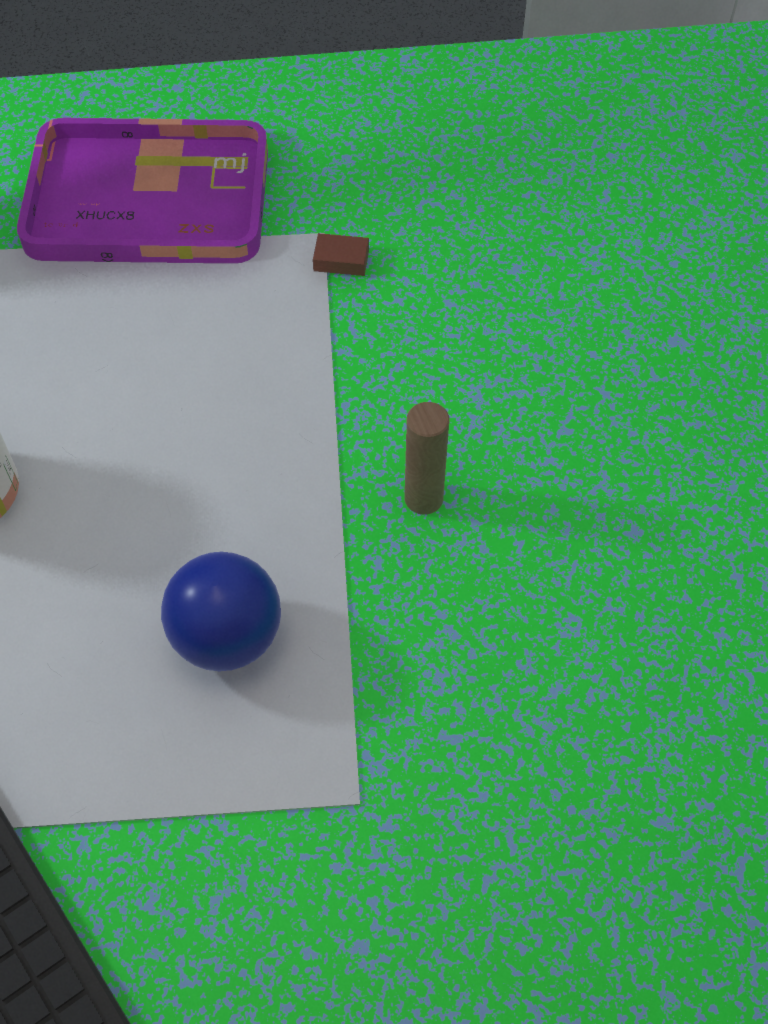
> Is the block located at [341, 254] more than 20 mm in width? (Y/N)
Y
> the ball located at [221, 611], width
I need it in millimeters. A rough figure will do.
65 mm, roughly.
> Could you tell me the width of the tray located at [145, 191], in millimeters? A rough figure will do.
Approximately 169 mm.
> How wide should I open the fingers to get around the cylinder located at [426, 457], in millimeters? A rough figure will do.
23 mm or so.
> Using depth, how far is the ball located at [221, 611] from the block located at [341, 254], in millimeters? A rough figure will do.
Roughly 309 mm in a straight line.
> Estimate depth: the cylinder located at [426, 457]. I need it in millimeters. A rough figure will do.
Roughly 738 mm from the viewpoint.
